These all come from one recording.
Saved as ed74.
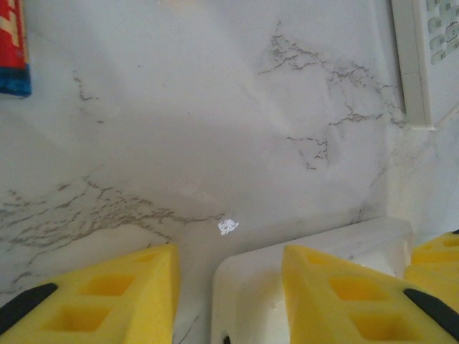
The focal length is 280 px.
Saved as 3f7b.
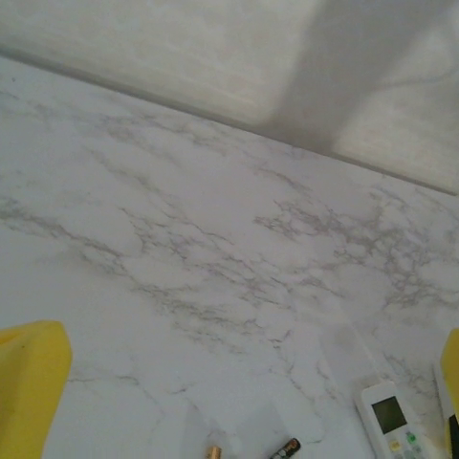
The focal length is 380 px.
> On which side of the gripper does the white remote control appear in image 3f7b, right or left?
right
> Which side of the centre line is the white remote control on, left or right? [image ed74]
right
